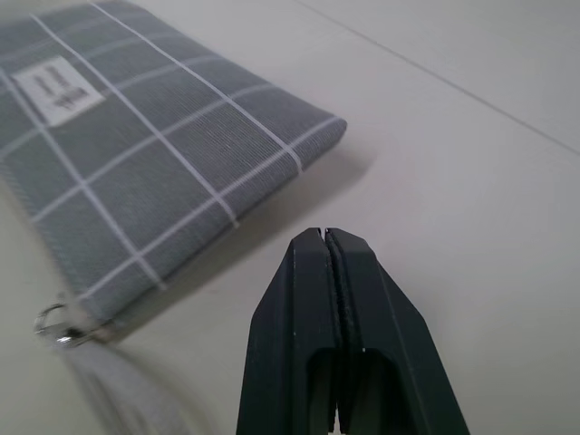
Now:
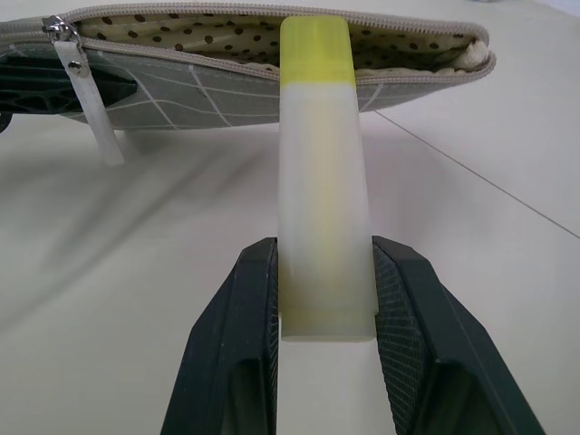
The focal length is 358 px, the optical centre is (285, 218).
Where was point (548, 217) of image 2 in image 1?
out of view
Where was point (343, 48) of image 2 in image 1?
out of view
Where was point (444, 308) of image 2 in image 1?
on the gripper
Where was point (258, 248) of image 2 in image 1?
on the gripper
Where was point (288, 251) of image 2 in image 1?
moved
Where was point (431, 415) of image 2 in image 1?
on the gripper
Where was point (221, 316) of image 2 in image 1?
on the gripper
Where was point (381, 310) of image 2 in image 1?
on the gripper
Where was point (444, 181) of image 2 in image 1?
out of view
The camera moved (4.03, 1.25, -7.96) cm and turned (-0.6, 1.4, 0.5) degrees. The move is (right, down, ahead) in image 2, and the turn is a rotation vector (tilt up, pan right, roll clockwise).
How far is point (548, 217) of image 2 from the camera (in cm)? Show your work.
Same point in image 1: out of view, so can't triangulate
Depth by eye ≈ 25.1 cm
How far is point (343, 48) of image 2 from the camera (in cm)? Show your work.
Same point in image 1: out of view, so can't triangulate
Depth by eye ≈ 11.3 cm
